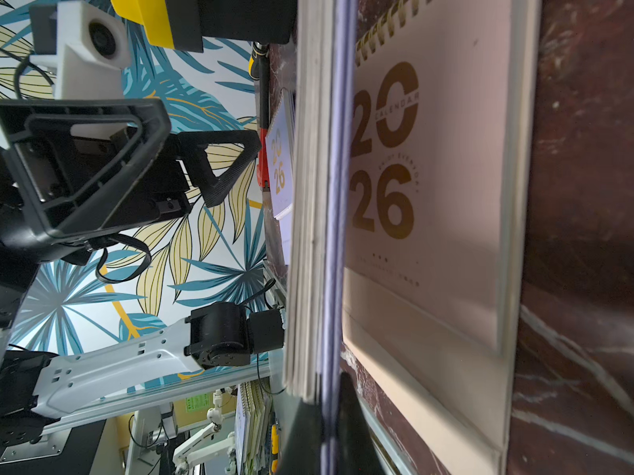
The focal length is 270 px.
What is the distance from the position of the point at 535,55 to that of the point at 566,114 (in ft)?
0.066

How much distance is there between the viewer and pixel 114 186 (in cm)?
14.1

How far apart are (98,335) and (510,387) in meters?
0.832

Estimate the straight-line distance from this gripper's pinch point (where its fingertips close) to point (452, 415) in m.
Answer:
0.075

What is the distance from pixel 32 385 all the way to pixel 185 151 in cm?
38.6

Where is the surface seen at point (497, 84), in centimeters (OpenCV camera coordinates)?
(5.8, -4.6, 8.4)

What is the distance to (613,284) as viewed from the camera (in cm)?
7.2

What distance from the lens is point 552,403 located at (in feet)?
0.293

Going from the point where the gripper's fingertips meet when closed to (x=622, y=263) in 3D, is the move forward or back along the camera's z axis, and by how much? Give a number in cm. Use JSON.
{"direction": "back", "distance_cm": 2.6}

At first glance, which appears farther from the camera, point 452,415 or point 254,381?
point 254,381

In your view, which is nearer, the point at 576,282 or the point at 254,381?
the point at 576,282

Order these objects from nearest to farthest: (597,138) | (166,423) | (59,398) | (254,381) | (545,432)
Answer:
1. (597,138)
2. (545,432)
3. (59,398)
4. (254,381)
5. (166,423)

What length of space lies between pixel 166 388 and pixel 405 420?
78.8 cm

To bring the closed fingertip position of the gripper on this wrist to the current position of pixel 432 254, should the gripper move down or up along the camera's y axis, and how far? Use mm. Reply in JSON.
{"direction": "up", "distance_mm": 42}

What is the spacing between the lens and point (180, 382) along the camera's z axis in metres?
0.757

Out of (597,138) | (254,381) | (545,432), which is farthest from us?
(254,381)

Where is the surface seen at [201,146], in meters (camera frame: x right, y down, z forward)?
(-0.104, -0.077, 0.245)

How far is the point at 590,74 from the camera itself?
7.2 cm

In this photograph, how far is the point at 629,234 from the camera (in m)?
0.068

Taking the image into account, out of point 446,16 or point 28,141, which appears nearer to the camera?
point 446,16

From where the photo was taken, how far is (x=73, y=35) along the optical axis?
6.89 inches

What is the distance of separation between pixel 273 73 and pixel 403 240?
41.7 cm

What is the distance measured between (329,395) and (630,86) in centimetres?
10.6

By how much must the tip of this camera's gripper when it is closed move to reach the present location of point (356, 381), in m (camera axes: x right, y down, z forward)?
(0.032, 0.072, 0.147)

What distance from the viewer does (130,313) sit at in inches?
26.61

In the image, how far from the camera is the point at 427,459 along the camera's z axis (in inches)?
6.14

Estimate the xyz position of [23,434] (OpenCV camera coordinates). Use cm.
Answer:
(-37.0, 23.3, 35.5)
